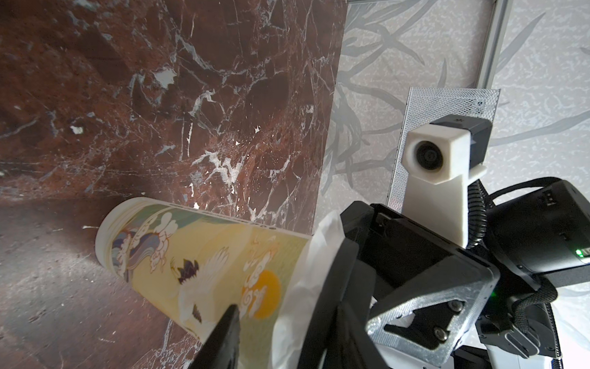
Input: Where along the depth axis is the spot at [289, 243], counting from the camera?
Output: 12.1 cm.
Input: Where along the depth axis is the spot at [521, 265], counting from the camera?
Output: 19.4 cm.
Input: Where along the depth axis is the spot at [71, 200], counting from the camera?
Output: 14.4 cm.
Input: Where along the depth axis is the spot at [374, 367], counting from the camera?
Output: 6.4 cm.
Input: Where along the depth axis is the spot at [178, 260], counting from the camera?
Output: 13.0 cm.
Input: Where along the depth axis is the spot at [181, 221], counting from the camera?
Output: 15.0 cm.
